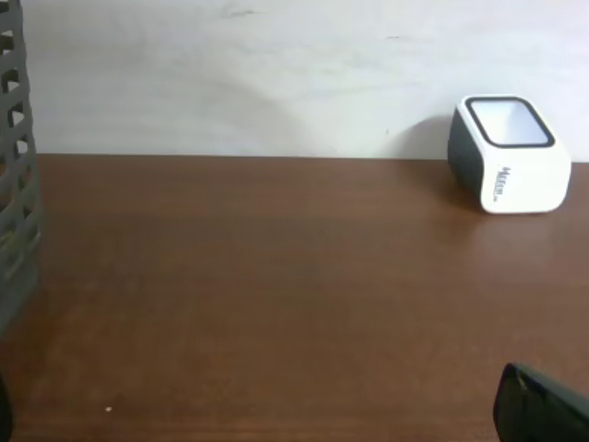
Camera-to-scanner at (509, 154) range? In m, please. About 0.499 metres.
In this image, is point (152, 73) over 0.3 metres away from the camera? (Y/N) Y.
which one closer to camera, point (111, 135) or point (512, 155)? Point (512, 155).
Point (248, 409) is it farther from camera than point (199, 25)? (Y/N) N.
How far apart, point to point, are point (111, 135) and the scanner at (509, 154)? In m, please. About 0.461 metres.
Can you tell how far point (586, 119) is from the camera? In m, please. About 0.623 metres.
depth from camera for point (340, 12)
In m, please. About 0.557 metres.
